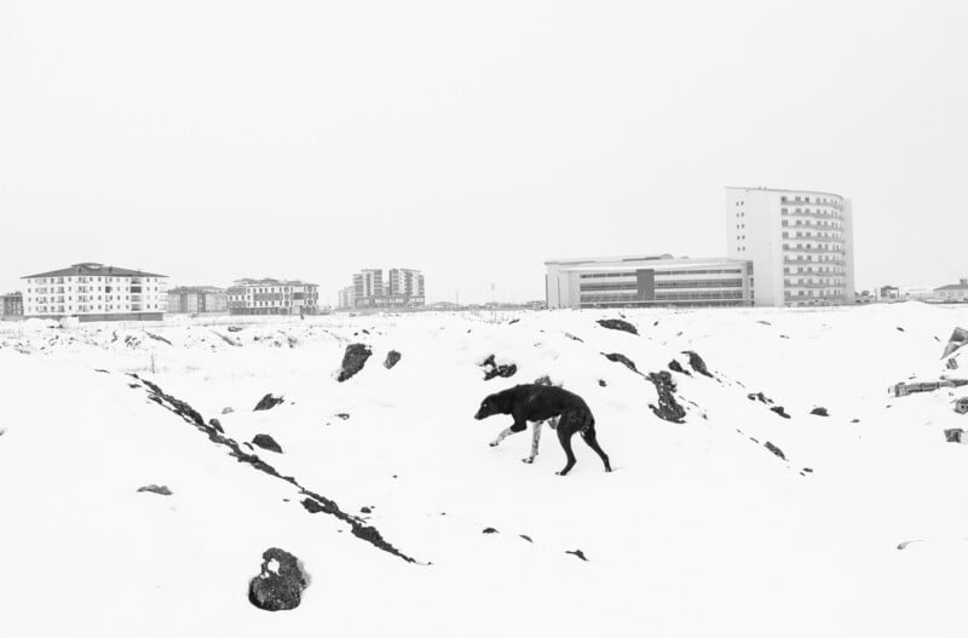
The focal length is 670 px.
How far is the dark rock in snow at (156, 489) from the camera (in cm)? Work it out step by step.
Edge pixels: (137, 488), (172, 493)
True size ~ 33.2 cm
Size in the image = sqrt((172 - 137)**2 + (493 - 488)**2) = 35 px
Distance = focal length * true size / size in the image = 670 * 33.2 / 35 = 635.5 cm
